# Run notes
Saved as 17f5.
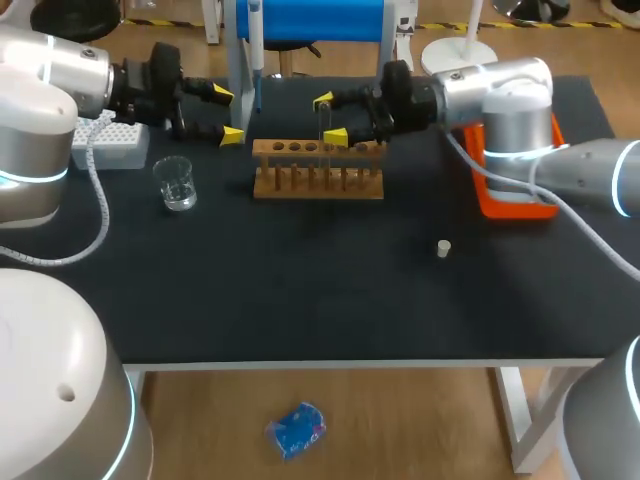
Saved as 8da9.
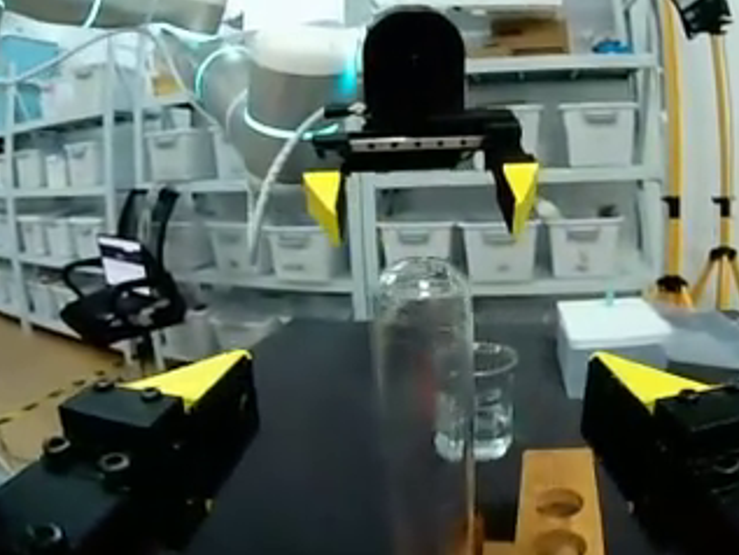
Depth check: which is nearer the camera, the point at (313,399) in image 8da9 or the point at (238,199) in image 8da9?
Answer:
The point at (313,399) in image 8da9.
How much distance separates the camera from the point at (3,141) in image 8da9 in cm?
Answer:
Around 289 centimeters.
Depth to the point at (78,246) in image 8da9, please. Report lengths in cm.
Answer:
Around 248 centimeters.
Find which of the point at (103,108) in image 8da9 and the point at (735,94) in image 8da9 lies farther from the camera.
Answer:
The point at (103,108) in image 8da9.
